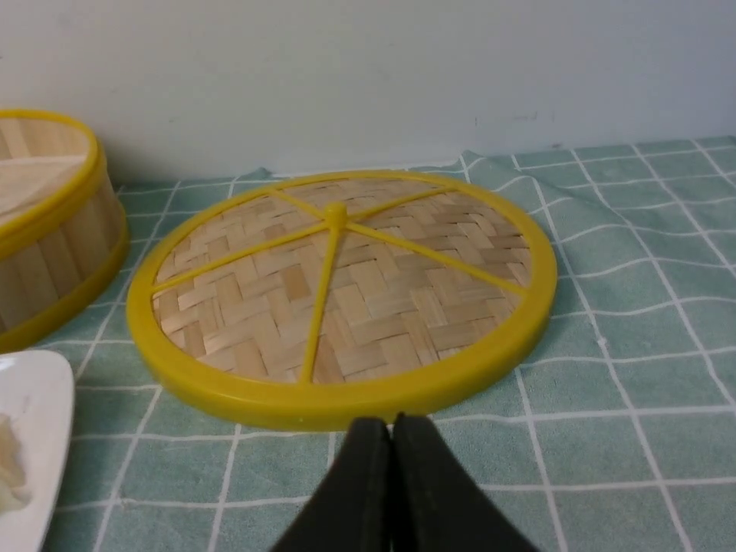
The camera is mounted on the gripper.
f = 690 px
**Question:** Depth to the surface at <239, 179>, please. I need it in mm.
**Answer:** ~578 mm.

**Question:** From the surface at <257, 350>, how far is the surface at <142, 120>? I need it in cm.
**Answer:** ~29.0 cm.

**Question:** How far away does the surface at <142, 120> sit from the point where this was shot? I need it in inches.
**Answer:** ~22.0 in.

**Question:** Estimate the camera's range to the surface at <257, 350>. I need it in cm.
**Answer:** ~35.4 cm.

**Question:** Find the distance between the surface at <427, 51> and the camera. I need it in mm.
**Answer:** ~517 mm.

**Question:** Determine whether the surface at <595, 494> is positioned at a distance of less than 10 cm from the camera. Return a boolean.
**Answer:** False

